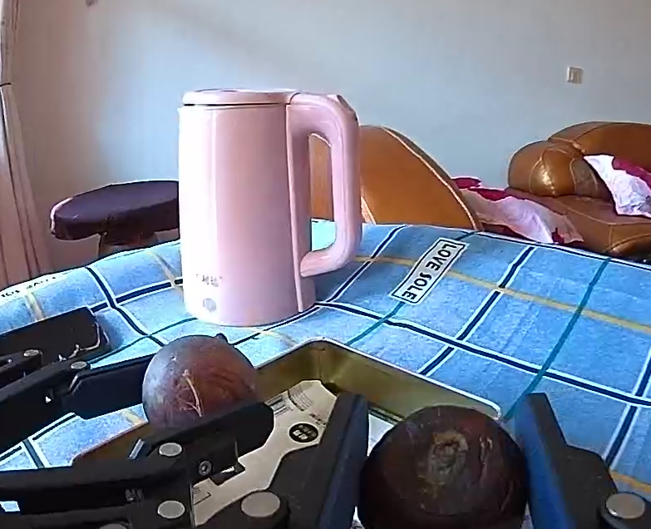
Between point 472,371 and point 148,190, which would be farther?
point 148,190

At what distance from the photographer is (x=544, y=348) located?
14.88 inches

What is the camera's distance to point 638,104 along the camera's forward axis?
2.55 metres

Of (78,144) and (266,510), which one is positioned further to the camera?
(78,144)

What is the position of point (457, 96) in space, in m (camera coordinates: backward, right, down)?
(-2.392, 0.634, -0.847)

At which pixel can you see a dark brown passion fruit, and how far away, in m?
(445, 485), 0.093 m

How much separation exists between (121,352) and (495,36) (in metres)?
2.47

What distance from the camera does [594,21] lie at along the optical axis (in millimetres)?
2355

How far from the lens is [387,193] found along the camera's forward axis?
123.5 cm

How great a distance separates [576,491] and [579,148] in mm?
2626

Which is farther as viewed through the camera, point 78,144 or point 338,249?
point 78,144

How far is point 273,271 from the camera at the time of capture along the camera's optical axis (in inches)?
18.80

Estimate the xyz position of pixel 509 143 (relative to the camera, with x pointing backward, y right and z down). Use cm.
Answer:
(-251.4, 94.9, -64.7)

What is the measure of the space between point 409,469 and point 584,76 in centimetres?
295.1

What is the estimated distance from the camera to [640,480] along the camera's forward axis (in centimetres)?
24.2

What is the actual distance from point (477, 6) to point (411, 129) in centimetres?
73.4

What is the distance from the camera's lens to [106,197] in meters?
1.97

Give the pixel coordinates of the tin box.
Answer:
(316,427)

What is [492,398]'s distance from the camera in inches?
13.38
